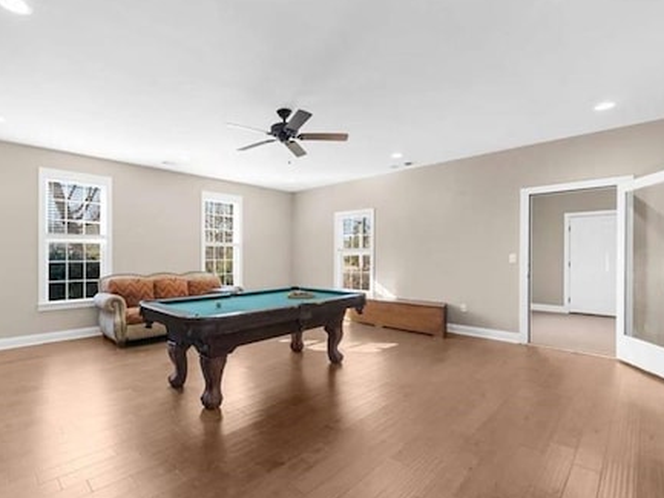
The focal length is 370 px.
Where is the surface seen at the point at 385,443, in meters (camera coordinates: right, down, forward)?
(0.31, 1.23, 2.36)

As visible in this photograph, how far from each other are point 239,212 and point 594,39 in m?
5.66

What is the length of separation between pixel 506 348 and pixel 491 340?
1.34 ft

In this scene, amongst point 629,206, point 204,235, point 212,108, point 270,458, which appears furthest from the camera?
point 204,235

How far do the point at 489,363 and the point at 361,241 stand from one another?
11.0 feet

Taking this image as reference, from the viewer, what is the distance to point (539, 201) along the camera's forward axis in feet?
26.7

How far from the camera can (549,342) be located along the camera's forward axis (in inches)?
209

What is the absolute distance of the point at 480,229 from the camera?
18.2ft

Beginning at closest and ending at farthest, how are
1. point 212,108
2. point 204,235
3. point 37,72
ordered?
point 37,72
point 212,108
point 204,235

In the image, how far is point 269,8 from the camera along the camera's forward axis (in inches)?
82.5

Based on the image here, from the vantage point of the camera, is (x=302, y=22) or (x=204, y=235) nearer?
(x=302, y=22)

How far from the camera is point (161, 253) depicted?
5.69 m

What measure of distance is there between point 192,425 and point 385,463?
131cm

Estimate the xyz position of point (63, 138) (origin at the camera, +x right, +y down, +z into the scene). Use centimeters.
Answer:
(-329, -134, 410)

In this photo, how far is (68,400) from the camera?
2.69 m

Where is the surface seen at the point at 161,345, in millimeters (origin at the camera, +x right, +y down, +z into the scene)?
(-2258, 1267, 4518)

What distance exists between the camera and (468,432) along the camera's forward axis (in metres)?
2.57

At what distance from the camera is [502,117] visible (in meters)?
4.07

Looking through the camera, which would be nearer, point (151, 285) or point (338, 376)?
point (338, 376)

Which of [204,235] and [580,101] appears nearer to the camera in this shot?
[580,101]

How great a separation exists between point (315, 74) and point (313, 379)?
2.67m

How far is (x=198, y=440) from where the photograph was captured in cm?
224

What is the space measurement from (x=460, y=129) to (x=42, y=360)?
533 centimetres
